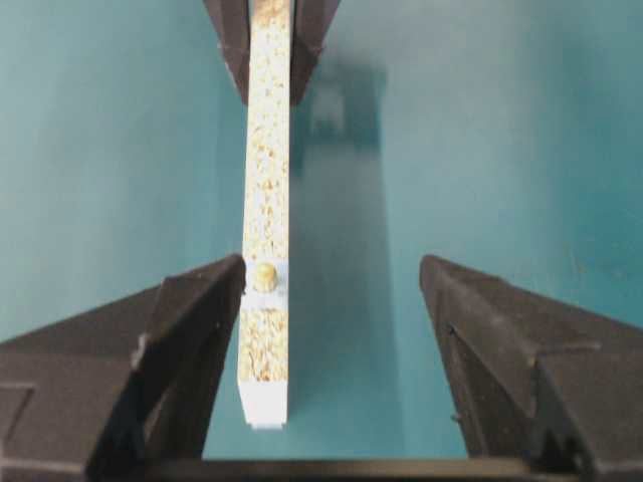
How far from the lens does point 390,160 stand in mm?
301

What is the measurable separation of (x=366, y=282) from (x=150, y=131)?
126 millimetres

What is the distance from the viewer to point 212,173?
295 mm

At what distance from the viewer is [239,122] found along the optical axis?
31.0 cm

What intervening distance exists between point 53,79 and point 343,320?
0.189 metres

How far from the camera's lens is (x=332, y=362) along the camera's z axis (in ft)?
0.830

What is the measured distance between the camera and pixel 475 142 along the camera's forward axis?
1.006 feet

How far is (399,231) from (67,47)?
0.194 metres

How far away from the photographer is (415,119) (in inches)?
12.29

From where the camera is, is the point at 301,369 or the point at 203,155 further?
the point at 203,155

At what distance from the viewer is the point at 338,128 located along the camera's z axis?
31.0 cm

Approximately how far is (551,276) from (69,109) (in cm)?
23.3

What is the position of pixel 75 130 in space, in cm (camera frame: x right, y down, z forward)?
(-11.3, -5.6, 30.6)

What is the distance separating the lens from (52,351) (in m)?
0.084

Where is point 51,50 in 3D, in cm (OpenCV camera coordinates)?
(-13.4, -10.1, 33.0)

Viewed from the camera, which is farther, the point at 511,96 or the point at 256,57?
the point at 511,96

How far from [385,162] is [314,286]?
7.1cm

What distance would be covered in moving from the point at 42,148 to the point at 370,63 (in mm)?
163

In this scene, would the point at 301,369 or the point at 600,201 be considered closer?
the point at 301,369

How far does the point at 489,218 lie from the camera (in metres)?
0.287

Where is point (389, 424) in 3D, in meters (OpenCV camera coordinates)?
(0.027, 0.065, 0.241)
